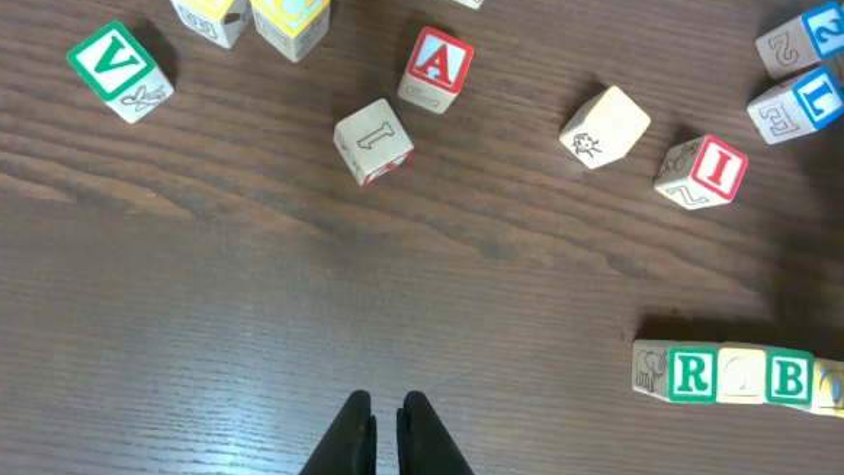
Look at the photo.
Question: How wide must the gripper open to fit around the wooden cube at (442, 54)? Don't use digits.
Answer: twenty-nine millimetres

